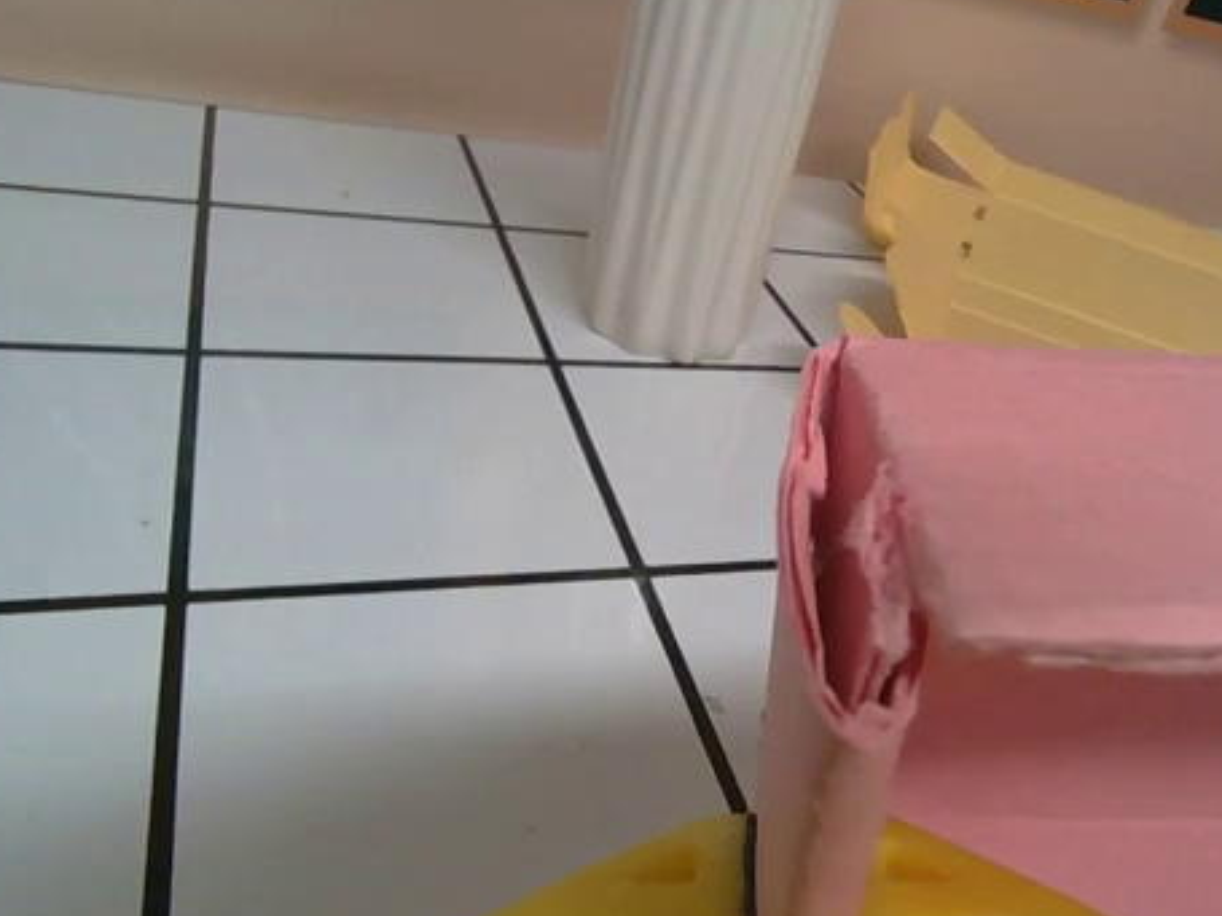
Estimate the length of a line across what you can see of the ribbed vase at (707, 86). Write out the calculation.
True span ≈ 5.6 cm
Opposite edges: (620, 69), (810, 107)
Span in the image = √((810 − 620)² + (107 − 69)²) = 194 px
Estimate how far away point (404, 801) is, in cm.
19.0
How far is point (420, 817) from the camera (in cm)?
18.9
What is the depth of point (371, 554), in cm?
24.1
